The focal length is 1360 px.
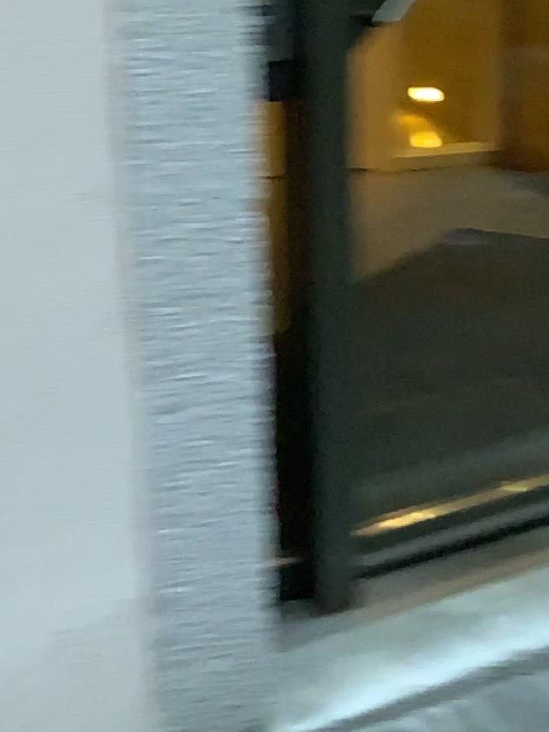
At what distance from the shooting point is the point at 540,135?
473 cm

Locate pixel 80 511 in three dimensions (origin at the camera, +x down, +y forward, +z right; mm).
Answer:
(171, 1605, -228)

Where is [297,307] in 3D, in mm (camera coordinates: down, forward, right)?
(-84, 1963, 33)

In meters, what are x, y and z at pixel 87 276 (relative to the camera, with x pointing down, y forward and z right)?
(-0.10, 1.51, -0.21)

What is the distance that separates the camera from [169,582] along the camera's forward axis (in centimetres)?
170

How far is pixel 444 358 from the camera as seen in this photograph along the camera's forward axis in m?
3.16

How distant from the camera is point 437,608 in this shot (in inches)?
83.9

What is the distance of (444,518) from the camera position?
238cm

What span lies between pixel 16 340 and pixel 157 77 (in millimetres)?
327

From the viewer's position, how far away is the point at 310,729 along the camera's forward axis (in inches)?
74.6

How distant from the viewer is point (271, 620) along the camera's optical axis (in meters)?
2.04

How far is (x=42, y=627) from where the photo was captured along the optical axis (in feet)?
5.35

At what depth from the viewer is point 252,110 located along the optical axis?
5.09 ft
